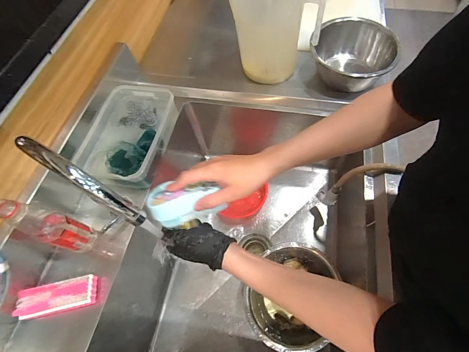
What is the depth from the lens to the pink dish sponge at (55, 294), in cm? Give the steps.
Opposite edges: (14, 307), (98, 287)
Real size across the view ~ 16.4 cm
Apparent size = sqrt((98 - 14)**2 + (307 - 287)**2) = 86 px
Focal length ~ 270 px
Depth = focal length * real size / apparent size = 270 * 16.4 / 86 = 51.5 cm
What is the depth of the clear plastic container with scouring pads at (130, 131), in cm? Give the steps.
Opposite edges: (148, 86), (109, 181)
Real size across the view ~ 25.6 cm
Apparent size = sqrt((148 - 109)**2 + (181 - 86)**2) = 103 px
Depth = focal length * real size / apparent size = 270 * 25.6 / 103 = 67.1 cm
